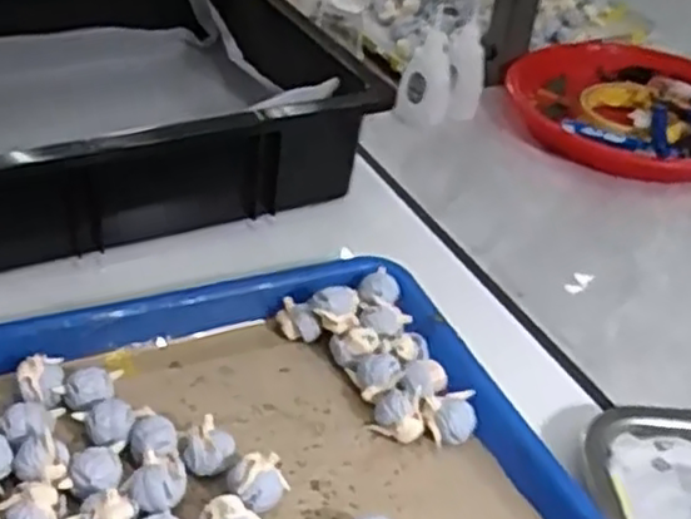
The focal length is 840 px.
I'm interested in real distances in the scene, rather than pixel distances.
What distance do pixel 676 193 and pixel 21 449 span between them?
52.9cm

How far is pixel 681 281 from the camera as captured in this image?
23.65 inches

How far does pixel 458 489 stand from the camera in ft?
1.411

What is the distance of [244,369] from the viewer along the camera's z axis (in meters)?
0.486

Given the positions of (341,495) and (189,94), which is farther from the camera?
(189,94)

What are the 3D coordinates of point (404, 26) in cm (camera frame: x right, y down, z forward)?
(6.3, -26.0, 97.1)

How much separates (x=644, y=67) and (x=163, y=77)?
0.459 meters

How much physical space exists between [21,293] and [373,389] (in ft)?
0.859

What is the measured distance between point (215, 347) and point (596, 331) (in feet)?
0.794

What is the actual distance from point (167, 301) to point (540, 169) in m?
0.355

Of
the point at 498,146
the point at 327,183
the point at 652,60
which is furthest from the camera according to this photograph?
the point at 652,60

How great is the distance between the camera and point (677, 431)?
466mm

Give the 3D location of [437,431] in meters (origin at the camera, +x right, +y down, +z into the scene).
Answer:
(0.047, 0.091, 0.449)

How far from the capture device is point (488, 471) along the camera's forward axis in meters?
0.438

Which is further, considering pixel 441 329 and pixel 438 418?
pixel 441 329

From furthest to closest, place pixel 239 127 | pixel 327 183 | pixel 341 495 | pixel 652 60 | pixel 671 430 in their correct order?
pixel 652 60
pixel 327 183
pixel 239 127
pixel 671 430
pixel 341 495

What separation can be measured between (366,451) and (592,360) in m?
0.169

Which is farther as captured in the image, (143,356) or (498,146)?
(498,146)

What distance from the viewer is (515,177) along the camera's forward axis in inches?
27.62

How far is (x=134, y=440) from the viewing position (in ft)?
1.345

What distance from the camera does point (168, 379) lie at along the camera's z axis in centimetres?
47.7

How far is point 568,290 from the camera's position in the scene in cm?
58.8

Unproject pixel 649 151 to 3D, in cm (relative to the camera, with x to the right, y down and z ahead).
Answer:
(23.3, -8.3, 69.5)
